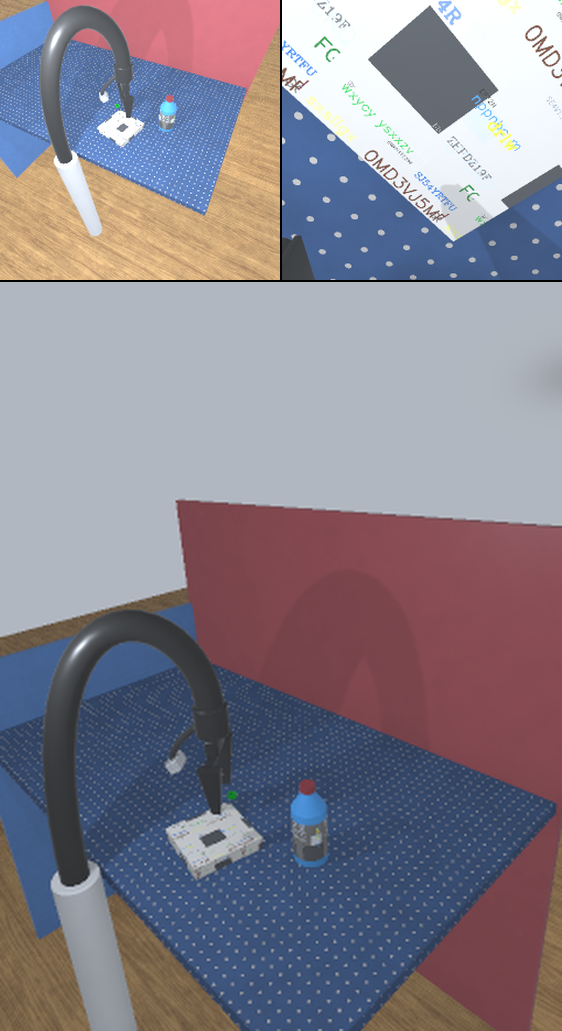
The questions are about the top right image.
Q1. Pixel (425, 231) and the box at (468, 37): which of them is farther from the lens?
A1. pixel (425, 231)

Q2. how far apart the box at (468, 37) and pixel (370, 141)
Measure in millimetres.
A2. 70

Q3. Which is at less depth: pixel (502, 71) or pixel (434, 259)?
A3. pixel (502, 71)

Q4. Judging from the image, how far is pixel (464, 215) from pixel (434, 259), in millimetres?
A4. 73

Q5. Estimate the camera's range to pixel (464, 215). Measure in millimetres.
A5. 198

Q6. How far off is pixel (370, 141) from whoever took this picture, in millimetres?
A6. 182

